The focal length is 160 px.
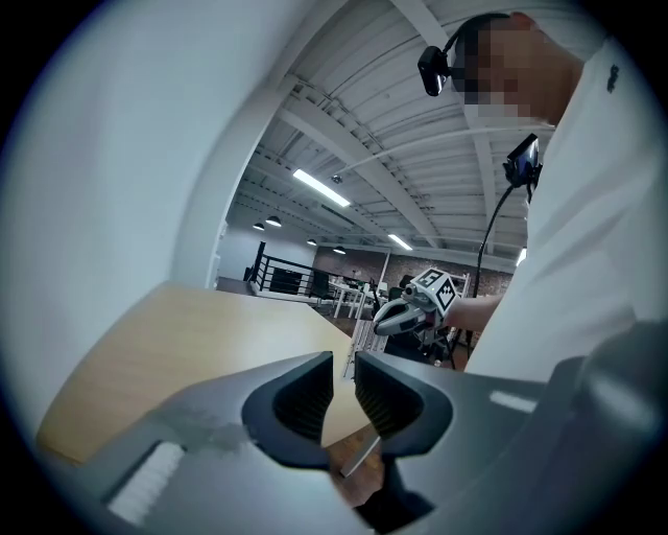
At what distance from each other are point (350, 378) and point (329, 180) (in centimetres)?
350.1

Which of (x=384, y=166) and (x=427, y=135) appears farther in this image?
(x=384, y=166)

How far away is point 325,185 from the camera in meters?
2.393

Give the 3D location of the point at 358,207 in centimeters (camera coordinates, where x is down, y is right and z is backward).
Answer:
(-165.2, 56.0, -394.4)

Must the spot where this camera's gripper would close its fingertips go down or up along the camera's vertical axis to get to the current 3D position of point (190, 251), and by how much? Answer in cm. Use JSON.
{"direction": "up", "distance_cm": 19.3}

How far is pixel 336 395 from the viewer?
384 millimetres

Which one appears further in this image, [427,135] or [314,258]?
[314,258]

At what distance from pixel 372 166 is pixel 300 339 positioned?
8.143ft

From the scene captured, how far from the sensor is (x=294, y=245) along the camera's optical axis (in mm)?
4660

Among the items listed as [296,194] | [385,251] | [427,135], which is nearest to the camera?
[427,135]

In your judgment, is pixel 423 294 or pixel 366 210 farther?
pixel 366 210

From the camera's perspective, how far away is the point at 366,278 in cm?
446.4

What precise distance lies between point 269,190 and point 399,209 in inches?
139.33

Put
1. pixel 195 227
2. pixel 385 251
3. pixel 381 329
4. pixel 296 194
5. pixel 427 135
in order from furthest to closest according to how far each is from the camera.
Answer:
1. pixel 385 251
2. pixel 296 194
3. pixel 427 135
4. pixel 195 227
5. pixel 381 329

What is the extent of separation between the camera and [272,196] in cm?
408.8

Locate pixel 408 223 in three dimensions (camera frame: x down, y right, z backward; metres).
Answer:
(-1.238, 1.866, -3.824)

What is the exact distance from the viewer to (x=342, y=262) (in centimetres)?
472.5

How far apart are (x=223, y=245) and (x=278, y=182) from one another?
2315 mm

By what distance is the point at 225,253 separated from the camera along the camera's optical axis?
3965 millimetres

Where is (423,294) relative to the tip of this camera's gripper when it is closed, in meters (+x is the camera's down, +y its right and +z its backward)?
(-0.002, 0.178, -0.205)

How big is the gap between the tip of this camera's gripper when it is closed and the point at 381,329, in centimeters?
20.6

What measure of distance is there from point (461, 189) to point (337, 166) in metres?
2.199

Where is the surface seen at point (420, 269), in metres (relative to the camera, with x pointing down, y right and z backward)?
(-0.038, 2.356, -4.180)

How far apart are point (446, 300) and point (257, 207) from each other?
16.501ft

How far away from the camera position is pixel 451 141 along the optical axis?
1375mm

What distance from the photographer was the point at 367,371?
3.38 inches

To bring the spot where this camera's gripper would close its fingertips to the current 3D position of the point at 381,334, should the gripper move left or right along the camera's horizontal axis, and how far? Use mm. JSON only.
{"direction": "right", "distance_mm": 79}
